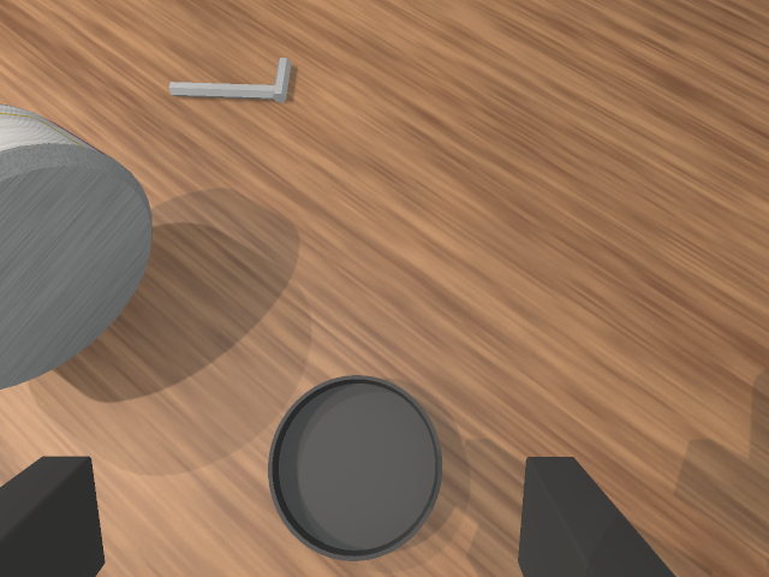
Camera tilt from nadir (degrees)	20
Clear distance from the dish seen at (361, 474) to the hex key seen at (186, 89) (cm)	13.0
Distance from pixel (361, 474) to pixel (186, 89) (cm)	18.1
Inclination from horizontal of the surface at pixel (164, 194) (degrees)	0
